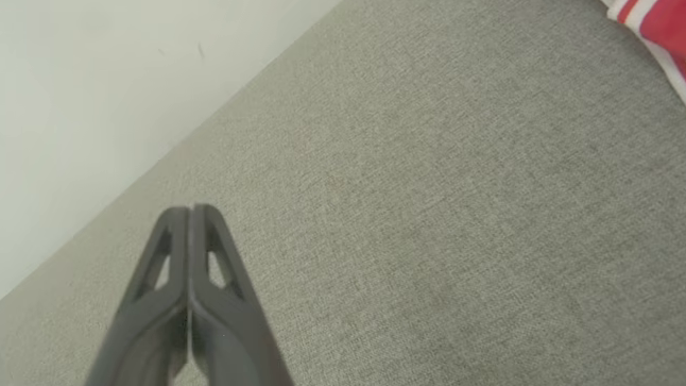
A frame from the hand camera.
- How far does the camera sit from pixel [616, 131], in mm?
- 230 mm
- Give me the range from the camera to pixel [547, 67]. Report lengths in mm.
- 272 mm
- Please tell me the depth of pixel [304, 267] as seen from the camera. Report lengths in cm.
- 27.5 cm
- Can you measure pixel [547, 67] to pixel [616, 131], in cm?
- 5.5 cm
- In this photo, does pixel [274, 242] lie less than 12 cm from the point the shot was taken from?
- Nope
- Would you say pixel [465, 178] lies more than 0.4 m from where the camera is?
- Nope
